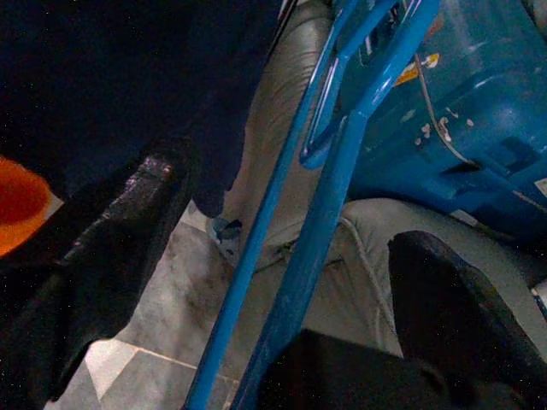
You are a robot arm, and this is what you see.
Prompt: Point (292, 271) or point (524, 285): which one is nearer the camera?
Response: point (292, 271)

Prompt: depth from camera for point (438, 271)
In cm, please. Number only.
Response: 8.1

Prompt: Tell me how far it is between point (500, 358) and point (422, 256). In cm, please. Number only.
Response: 2.9

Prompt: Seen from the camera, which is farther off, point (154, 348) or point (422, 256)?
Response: point (154, 348)

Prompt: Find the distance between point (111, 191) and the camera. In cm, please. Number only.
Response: 6.5

